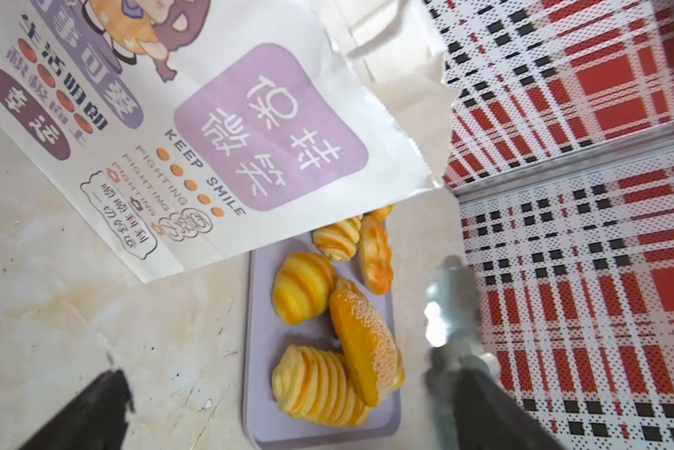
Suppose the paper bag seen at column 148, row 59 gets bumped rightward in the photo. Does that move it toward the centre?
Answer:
yes
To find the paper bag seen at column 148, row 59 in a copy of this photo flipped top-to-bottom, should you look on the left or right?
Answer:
left
